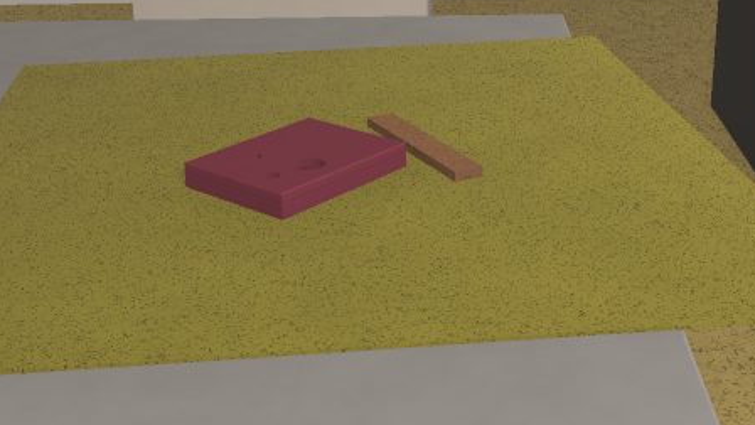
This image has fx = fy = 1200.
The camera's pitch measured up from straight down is 67 deg.
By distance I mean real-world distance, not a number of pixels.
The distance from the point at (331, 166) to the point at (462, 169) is 7.2 centimetres.
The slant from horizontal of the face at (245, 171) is 3 deg.
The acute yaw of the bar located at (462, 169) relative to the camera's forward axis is 26 deg.
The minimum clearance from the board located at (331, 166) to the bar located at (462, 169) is 1.2 centimetres.
